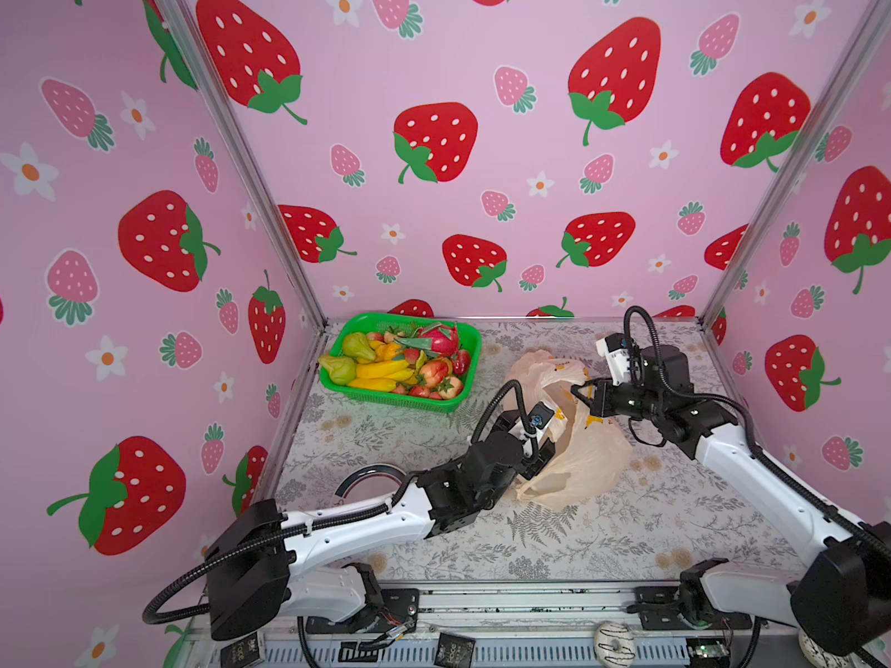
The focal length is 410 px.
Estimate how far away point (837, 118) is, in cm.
81.1
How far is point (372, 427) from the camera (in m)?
1.01
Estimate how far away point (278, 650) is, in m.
0.72
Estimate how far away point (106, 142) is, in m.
0.58
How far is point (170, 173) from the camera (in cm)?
76.9
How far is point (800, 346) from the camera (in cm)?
89.4
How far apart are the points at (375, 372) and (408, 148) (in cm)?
52.2
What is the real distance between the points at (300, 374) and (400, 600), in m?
0.69
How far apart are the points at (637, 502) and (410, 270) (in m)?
0.83
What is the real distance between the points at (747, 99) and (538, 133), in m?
0.42
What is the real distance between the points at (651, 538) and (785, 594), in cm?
37.0
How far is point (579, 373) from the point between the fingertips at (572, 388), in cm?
5.0
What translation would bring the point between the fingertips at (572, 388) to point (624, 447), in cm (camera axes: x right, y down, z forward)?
11.3, 12.2, 2.9
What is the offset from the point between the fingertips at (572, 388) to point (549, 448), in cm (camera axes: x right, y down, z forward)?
-6.2, 9.0, -12.9
